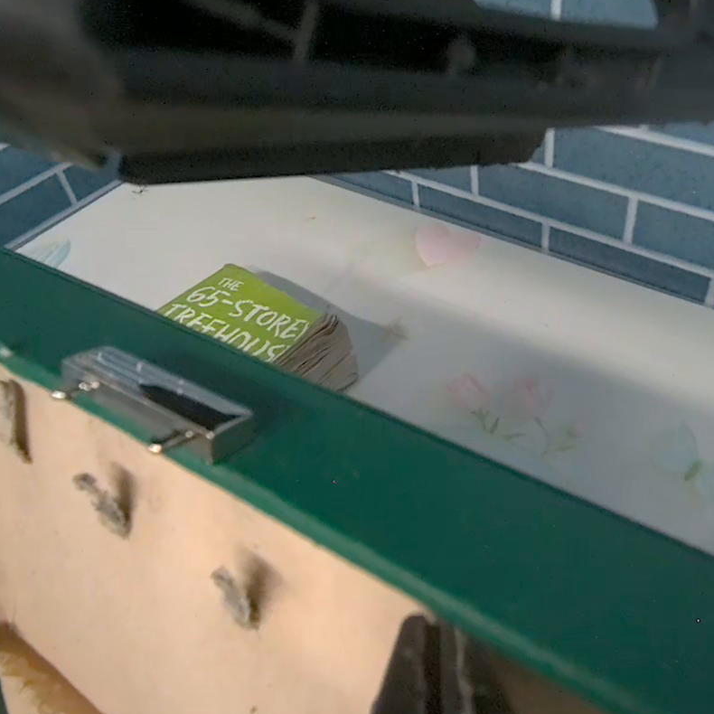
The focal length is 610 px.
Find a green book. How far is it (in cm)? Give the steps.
Location: (294, 335)
Edges: (191, 287), (355, 359)
Size in the image = √((355 − 191)² + (359 − 287)²) = 179 px
Actual size ≈ 10.5 cm
Depth = focal length × actual size ÷ size in the image = 610 × 10.5 ÷ 179 = 35.8 cm
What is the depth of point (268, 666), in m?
0.127
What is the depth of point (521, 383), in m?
0.366
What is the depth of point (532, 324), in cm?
39.7
